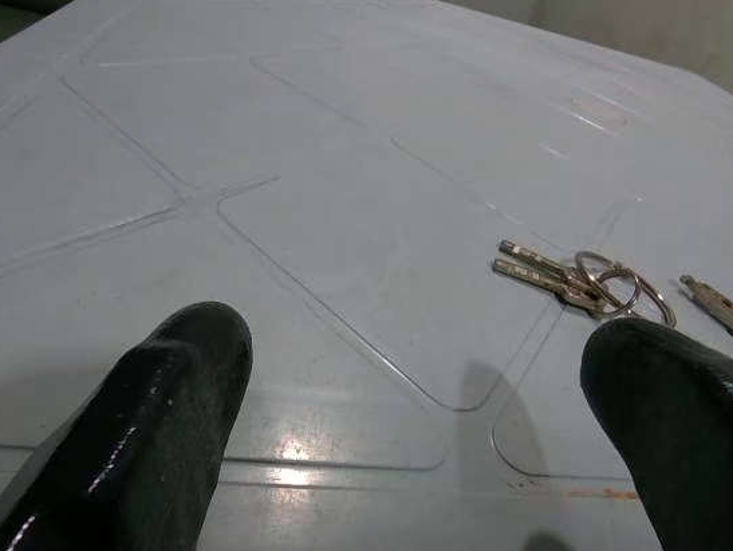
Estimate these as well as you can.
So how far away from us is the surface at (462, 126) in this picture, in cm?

About 32.4 cm.

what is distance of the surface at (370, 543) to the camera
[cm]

About 10.0 cm.

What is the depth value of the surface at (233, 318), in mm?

About 99 mm.

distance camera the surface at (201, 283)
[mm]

About 148 mm.

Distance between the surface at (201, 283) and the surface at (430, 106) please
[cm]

About 23.7 cm.

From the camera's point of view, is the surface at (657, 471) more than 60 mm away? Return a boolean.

True

